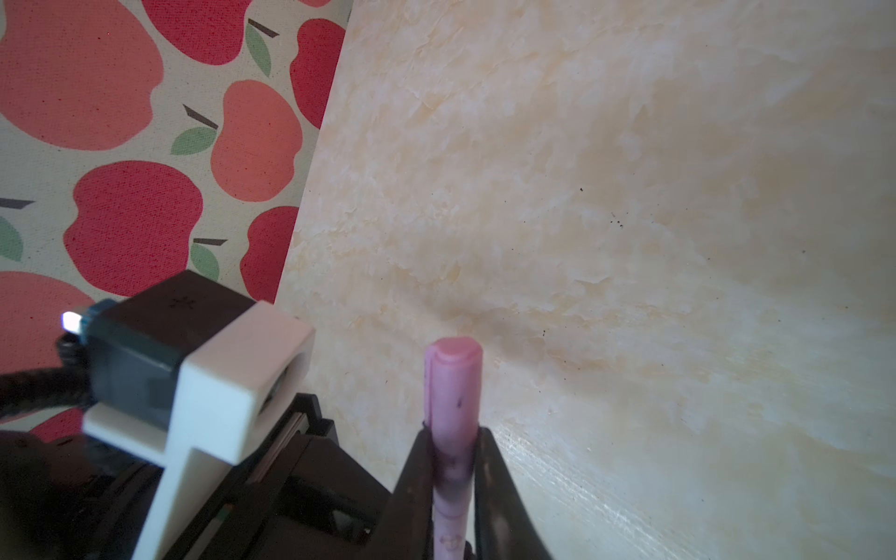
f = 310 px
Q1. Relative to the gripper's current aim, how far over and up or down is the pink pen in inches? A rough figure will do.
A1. Translate 0 inches right and 1 inch up.

